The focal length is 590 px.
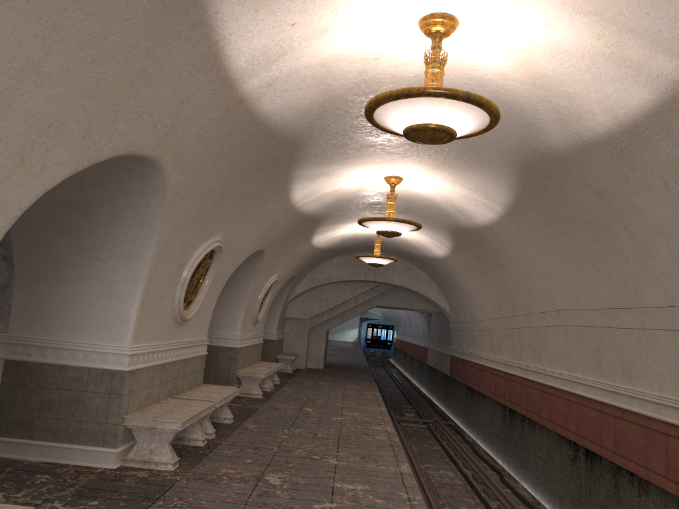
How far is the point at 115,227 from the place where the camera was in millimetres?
5874

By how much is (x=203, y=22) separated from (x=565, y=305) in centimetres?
684

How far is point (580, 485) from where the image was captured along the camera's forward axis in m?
8.31

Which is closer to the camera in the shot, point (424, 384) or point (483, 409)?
point (483, 409)

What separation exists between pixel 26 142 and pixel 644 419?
653cm

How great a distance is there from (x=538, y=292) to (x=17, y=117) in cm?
835

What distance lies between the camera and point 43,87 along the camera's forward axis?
319 centimetres

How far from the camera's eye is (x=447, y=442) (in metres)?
14.2

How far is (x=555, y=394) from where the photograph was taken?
9322 mm

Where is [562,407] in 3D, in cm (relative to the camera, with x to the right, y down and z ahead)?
(341, 235, 898)

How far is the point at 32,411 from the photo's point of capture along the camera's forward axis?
6.02 m

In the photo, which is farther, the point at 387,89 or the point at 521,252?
the point at 521,252

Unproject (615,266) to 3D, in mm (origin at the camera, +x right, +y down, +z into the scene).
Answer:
(3155, 133, 6734)

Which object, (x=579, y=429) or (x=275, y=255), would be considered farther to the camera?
(x=275, y=255)

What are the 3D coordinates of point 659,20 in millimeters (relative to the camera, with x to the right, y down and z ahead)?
(2009, -1468, 3693)

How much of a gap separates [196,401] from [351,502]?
9.02 feet

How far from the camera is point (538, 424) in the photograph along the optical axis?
33.9 ft

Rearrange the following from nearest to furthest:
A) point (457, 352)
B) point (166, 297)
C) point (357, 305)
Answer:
point (166, 297), point (457, 352), point (357, 305)

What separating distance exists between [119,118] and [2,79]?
109 cm

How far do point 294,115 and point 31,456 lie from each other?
4366mm

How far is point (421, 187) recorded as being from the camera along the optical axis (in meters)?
9.63

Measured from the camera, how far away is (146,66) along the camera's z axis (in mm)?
3779

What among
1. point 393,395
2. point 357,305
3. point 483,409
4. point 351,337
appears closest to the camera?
point 483,409
